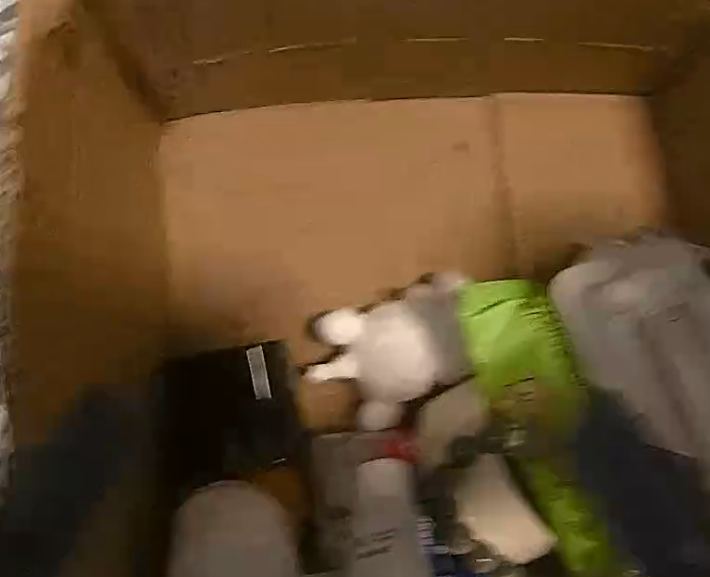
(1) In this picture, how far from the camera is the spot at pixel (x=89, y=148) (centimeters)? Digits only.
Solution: 16
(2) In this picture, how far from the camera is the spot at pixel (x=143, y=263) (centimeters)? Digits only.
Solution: 22
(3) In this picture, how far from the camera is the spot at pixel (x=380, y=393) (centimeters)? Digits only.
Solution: 22
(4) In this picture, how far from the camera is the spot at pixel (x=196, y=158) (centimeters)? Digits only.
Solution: 26
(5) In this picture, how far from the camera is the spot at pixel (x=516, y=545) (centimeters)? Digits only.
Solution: 18
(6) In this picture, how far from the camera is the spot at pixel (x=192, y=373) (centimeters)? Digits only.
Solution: 22
